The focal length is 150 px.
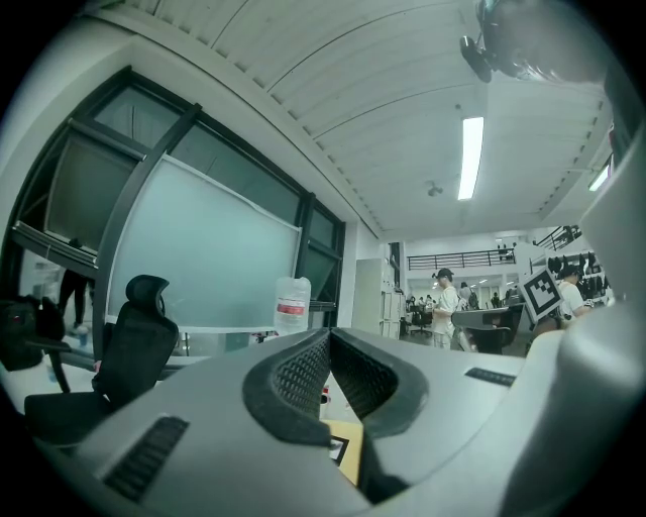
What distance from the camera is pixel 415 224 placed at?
291.6cm

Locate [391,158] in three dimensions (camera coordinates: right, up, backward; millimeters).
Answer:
(800, 1207, -1586)

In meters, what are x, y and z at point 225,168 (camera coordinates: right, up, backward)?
(-0.966, 0.865, -1.206)

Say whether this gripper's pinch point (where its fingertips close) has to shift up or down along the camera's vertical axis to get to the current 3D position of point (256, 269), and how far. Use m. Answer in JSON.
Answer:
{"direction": "down", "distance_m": 0.064}

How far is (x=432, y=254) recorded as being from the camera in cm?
683.3

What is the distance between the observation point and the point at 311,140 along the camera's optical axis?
4.865 feet

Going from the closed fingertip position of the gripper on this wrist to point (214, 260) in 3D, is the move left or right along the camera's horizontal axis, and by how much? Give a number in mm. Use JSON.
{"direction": "left", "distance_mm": 912}

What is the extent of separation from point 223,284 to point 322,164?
1675 millimetres

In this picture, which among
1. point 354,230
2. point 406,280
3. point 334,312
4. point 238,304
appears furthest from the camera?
point 406,280

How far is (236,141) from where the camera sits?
1.191 meters

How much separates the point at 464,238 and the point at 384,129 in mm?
8025

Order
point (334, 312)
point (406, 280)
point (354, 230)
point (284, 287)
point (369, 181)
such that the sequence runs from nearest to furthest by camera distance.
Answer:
point (284, 287) < point (369, 181) < point (334, 312) < point (354, 230) < point (406, 280)

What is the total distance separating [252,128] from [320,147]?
80.5 cm

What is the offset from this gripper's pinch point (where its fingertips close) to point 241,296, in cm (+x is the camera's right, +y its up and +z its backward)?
(-76.7, -30.4, -115.8)

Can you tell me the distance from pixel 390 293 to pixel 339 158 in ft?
6.884

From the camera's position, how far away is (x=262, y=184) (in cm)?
156.7

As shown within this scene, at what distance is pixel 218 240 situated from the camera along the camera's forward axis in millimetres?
1120

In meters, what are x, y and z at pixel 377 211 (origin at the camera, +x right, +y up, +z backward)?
(0.975, 0.863, -2.743)

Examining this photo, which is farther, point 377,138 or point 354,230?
point 354,230

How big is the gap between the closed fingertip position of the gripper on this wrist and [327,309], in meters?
2.176

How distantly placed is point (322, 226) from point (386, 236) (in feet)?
5.679

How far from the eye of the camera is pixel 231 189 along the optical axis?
50.20 inches

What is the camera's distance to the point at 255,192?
1496 mm

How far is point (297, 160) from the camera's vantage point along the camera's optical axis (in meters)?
1.486

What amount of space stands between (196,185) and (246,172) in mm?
591

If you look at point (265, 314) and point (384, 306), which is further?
point (384, 306)
